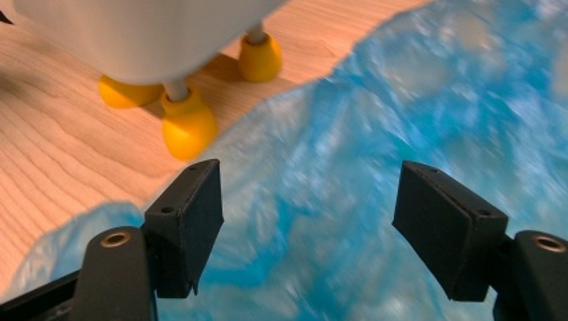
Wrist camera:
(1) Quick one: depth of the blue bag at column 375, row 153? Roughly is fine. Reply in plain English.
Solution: Measured from the camera, the blue bag at column 375, row 153 is 18 cm away.
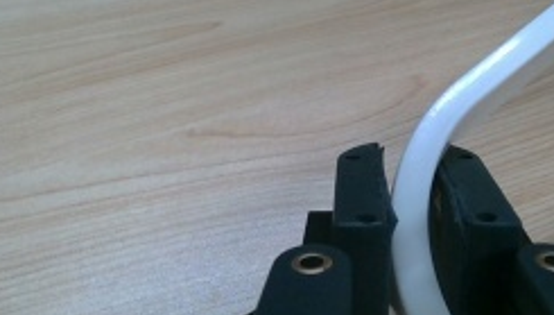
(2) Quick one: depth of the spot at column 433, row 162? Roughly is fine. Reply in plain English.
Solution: Measured from the camera, the spot at column 433, row 162 is 9 cm away.
